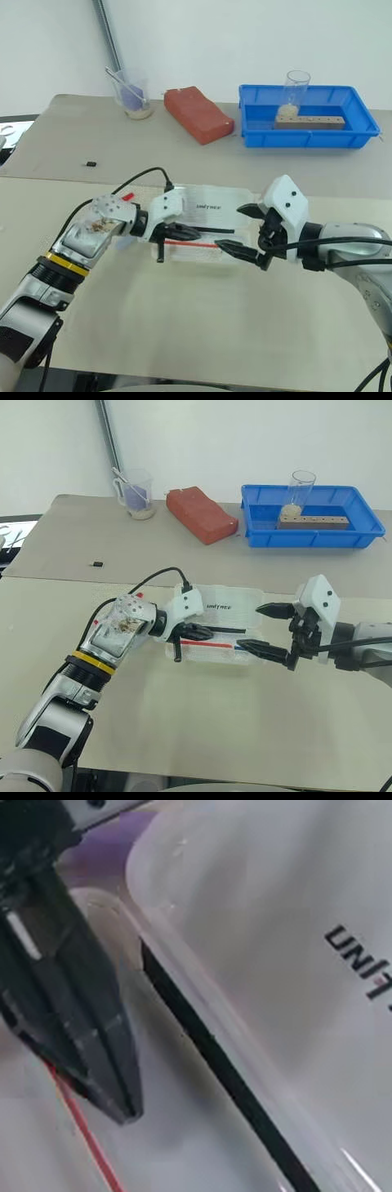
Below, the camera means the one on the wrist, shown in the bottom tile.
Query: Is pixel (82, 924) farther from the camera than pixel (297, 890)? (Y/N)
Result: N.
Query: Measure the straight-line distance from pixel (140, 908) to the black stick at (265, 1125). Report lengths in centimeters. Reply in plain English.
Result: A string stretched from pixel (140, 908) to the black stick at (265, 1125) would measure 8.7 cm.
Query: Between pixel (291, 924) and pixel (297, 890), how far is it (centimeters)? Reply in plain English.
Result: The distance of pixel (297, 890) from pixel (291, 924) is about 1.0 cm.
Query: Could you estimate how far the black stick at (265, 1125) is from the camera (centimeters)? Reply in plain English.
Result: The distance from the camera to the black stick at (265, 1125) comes out to 23.4 cm.
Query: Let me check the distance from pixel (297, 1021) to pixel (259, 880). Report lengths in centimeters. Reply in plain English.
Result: The straight-line distance between pixel (297, 1021) and pixel (259, 880) is 4.6 cm.
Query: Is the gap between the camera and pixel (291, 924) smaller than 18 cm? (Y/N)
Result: N.
